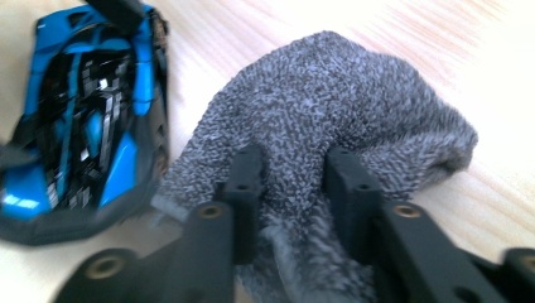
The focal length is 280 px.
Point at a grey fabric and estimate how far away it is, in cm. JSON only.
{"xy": [328, 126], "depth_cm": 8.8}
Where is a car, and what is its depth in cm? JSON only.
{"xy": [88, 120], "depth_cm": 12.0}
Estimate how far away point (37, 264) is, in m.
0.126
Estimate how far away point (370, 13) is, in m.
0.195
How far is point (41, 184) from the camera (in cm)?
11.2
